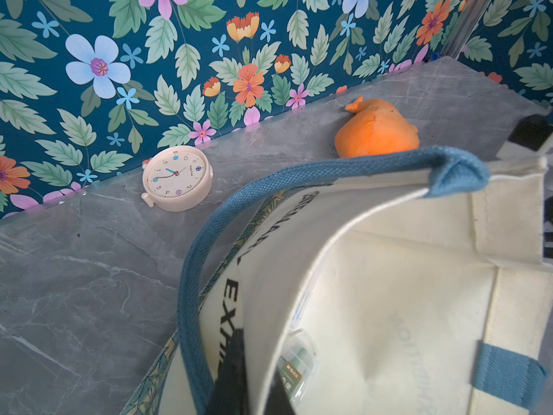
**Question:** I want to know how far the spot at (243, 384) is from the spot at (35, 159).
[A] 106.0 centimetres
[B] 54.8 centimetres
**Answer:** [B]

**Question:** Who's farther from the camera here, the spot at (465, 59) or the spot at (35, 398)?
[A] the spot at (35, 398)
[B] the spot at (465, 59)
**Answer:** [B]

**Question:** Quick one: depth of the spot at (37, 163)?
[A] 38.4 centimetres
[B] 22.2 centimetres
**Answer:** [A]

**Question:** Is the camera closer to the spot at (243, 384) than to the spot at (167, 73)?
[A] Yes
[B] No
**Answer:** [A]

